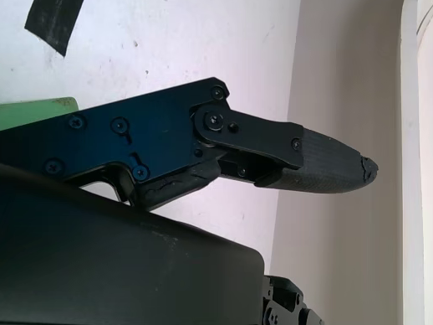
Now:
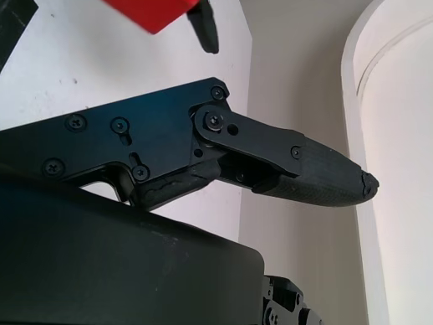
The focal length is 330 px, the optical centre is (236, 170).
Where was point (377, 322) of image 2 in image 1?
[414, 282]
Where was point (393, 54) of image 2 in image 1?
out of view
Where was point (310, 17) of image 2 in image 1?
out of view
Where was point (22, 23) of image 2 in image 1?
out of view
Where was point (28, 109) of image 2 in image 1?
[94, 79]
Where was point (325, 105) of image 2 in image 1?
[379, 53]
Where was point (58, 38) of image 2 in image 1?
out of view
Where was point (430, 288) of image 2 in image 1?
out of view
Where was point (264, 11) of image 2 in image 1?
out of view
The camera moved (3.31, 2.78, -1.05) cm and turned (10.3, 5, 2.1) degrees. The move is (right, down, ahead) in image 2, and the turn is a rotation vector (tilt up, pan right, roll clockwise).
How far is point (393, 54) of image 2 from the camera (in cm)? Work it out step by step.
In image 1: out of view, so can't triangulate
Depth: about 97.0 cm
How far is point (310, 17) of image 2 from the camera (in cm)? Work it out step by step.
In image 1: out of view, so can't triangulate
Depth: about 107.7 cm
